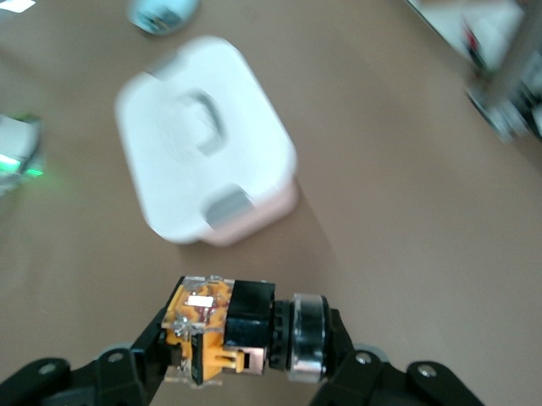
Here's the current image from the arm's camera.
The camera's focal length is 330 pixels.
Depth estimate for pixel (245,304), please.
Roughly 131 millimetres

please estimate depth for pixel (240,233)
Roughly 566 millimetres

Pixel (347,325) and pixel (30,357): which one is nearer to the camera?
Pixel (347,325)

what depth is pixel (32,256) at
Roughly 728 millimetres

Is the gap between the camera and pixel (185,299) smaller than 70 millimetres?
No

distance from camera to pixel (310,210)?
Roughly 578 millimetres

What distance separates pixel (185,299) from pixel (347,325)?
Roughly 418 millimetres

